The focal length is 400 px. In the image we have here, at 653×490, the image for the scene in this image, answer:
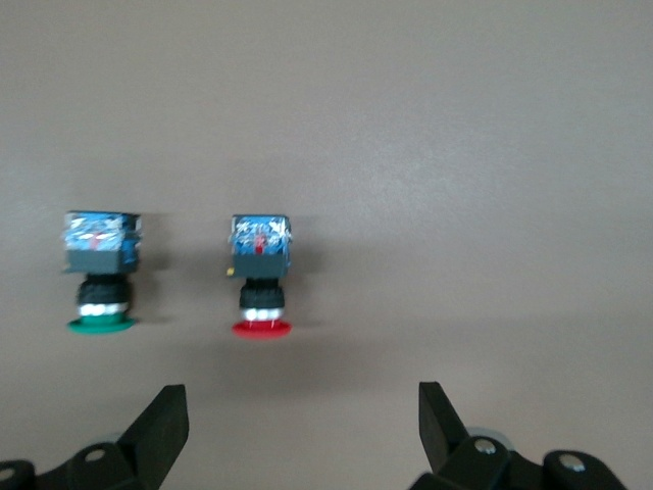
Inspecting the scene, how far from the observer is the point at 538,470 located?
10.1 centimetres

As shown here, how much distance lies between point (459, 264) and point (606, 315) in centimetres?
11.2

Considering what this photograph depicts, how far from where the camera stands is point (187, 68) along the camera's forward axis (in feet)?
0.881

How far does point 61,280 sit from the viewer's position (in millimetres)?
280

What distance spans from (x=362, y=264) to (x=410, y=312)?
4.8 centimetres

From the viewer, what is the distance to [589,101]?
26.8 cm

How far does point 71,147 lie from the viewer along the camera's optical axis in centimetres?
27.3

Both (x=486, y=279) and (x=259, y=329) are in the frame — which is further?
(x=486, y=279)

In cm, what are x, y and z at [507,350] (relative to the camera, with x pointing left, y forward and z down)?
(-12.8, 28.1, 7.5)

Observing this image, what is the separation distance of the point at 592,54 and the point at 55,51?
36.7cm

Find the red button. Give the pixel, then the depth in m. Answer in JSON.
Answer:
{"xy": [261, 277], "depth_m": 0.252}

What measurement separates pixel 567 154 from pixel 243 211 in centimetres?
22.9

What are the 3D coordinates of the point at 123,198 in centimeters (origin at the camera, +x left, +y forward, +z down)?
(14.4, 27.6, -3.4)

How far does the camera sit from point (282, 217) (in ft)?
0.838

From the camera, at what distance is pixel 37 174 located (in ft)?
0.902

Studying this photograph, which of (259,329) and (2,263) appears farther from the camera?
(2,263)

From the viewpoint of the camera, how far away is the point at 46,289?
28.1 cm
